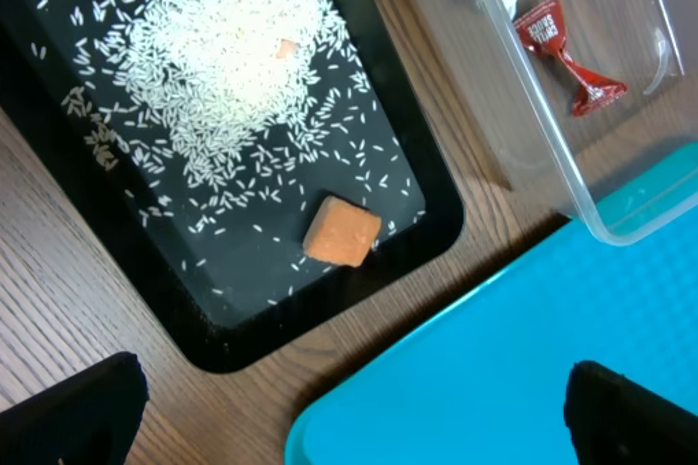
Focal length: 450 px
Starting your eye at the orange cube at pixel (344, 229) in the image and moving it to the red wrapper, does your gaze move right or left?
=> right
Where should a robot be, left or right of the red wrapper, to push it away from the side edge of the picture it's nearest?
=> right
If the photo is revealed on screen with an upward wipe, which of the orange cube at pixel (344, 229) or the red wrapper shows up first?
=> the orange cube
